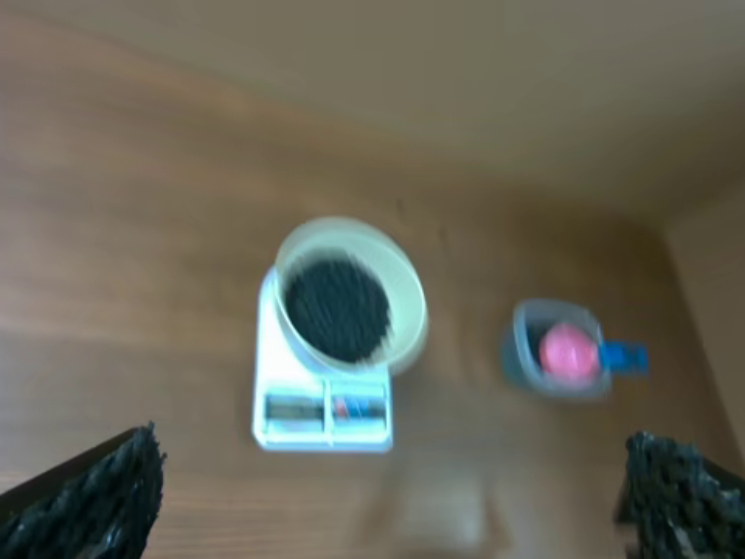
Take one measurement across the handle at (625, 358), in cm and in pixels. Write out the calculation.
Actual span ≈ 6.7 cm
Edge pixels: (599, 358), (646, 358)
Span in pixels = 646 − 599 = 47 px
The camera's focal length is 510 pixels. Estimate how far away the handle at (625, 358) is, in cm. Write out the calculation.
Distance = focal length × actual span / span in pixels = 510 × 6.7 / 47 = 72.7 cm
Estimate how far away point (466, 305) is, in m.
0.712
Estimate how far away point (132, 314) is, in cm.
49.6
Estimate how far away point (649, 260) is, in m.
0.996
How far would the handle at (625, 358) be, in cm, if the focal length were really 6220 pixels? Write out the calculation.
Distance = focal length × actual span / span in pixels = 6220 × 6.7 / 47 = 886.7 cm
